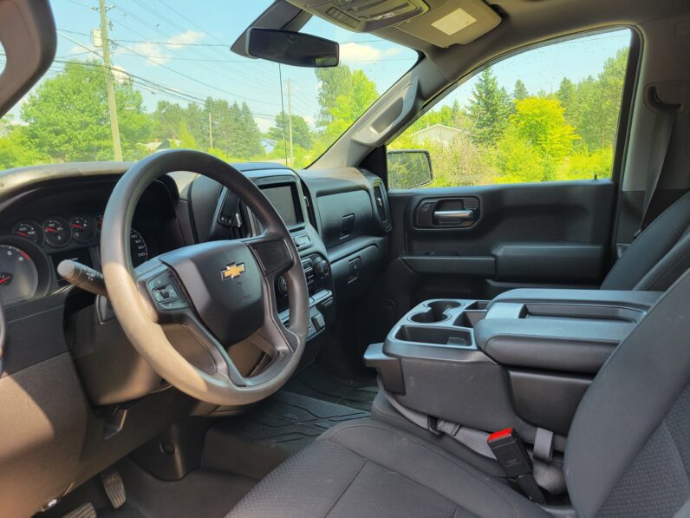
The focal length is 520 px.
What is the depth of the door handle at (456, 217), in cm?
182.2
